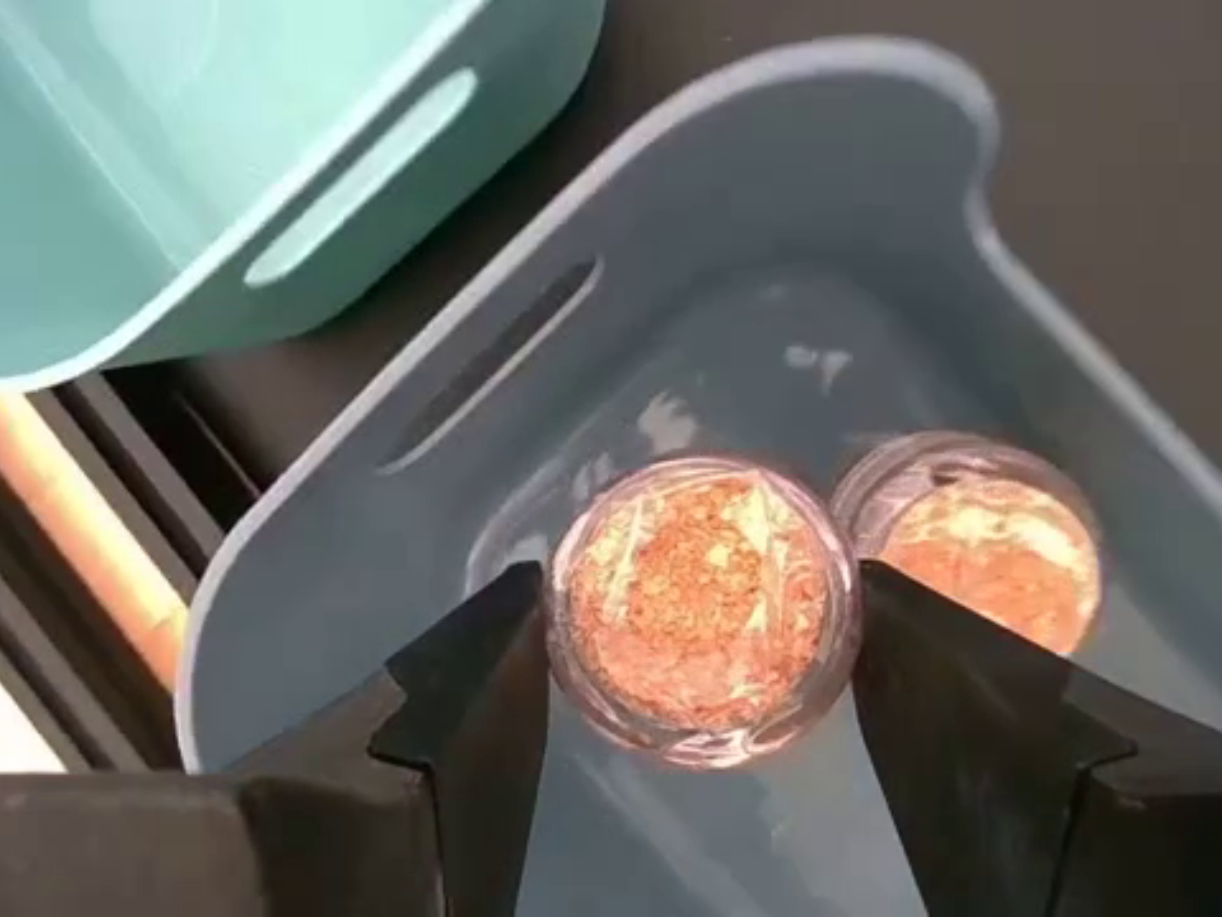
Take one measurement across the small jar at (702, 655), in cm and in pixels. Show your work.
Physical size ≈ 3.6 cm
Opposite edges: (702, 457), (702, 767)
Size in the image = 767 - 457 = 310 px
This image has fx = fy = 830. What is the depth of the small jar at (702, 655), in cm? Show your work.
Distance = focal length · physical size / size in the image = 830 · 3.6 / 310 = 9.6 cm
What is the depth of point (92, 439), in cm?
19.5
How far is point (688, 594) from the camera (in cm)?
9.7
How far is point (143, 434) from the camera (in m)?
0.190
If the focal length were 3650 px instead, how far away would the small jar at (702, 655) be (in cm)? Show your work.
Distance = focal length · physical size / size in the image = 3650 · 3.6 / 310 = 42.4 cm
